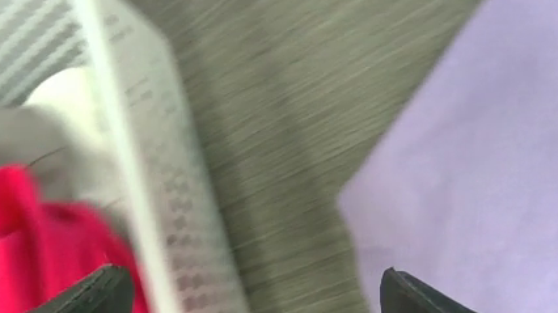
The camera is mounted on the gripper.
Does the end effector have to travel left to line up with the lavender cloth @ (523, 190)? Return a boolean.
False
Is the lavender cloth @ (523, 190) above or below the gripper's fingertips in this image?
Above.
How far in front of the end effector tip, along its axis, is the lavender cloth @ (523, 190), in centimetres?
About 8.1 centimetres.
